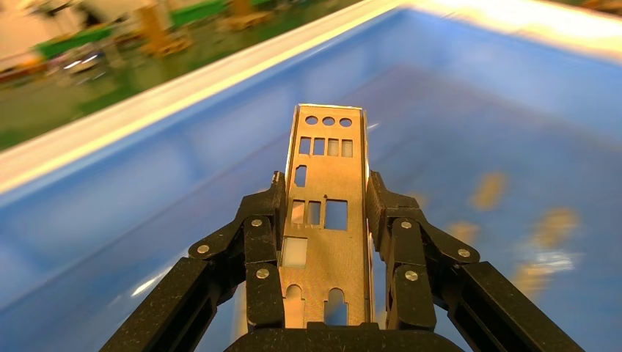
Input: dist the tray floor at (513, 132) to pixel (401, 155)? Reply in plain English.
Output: roughly 5.3 inches
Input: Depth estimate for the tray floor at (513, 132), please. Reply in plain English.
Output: 13.8 inches from the camera.
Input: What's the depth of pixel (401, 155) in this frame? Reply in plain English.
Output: 13.1 inches from the camera.
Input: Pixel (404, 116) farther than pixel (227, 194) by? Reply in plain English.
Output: 3.0 inches farther.
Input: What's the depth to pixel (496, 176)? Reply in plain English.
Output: I'd say 12.1 inches.
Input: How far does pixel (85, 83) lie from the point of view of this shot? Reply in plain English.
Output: That's 90.7 inches.
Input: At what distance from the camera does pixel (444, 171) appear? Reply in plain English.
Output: Pixel (444, 171) sits about 12.4 inches away.
